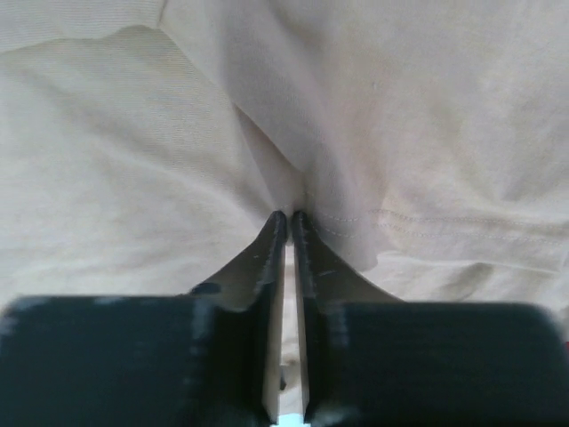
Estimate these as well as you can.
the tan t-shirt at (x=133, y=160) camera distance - 17.0 cm
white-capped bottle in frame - no
